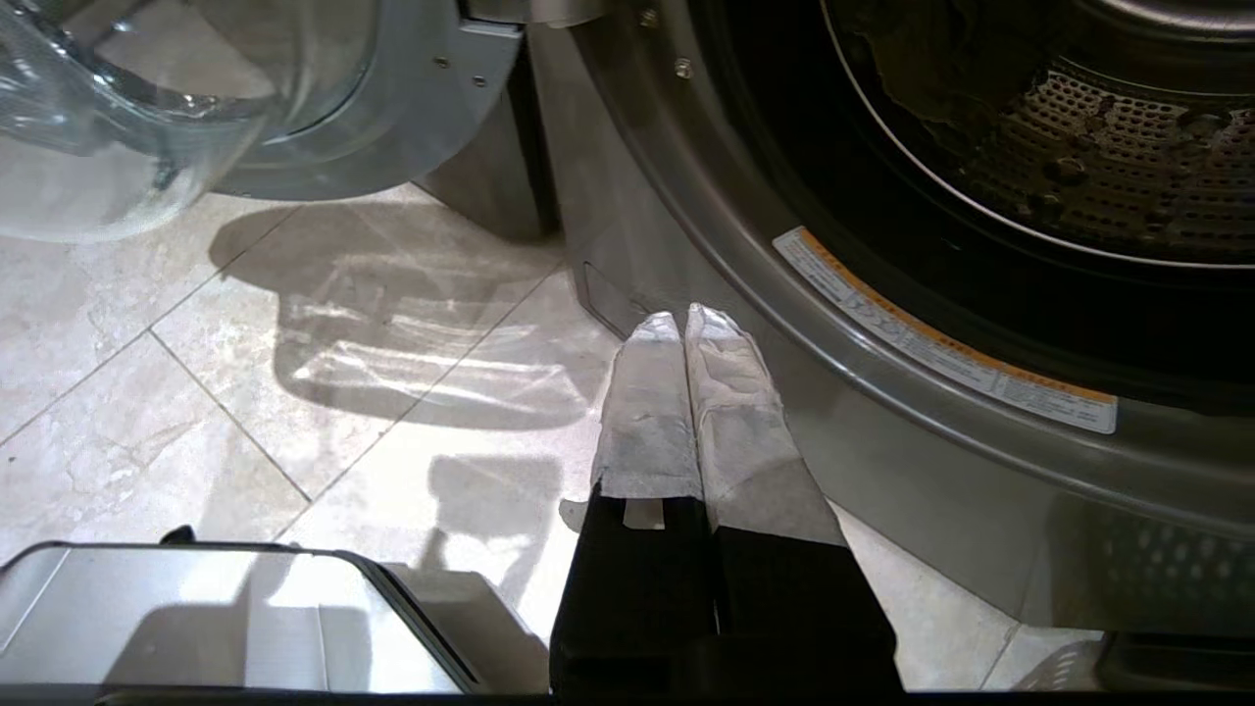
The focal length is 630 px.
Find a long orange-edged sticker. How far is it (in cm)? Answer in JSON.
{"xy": [940, 354], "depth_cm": 42.7}
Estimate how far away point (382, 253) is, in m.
0.85
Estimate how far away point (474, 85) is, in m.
0.37
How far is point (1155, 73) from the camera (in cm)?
57.8
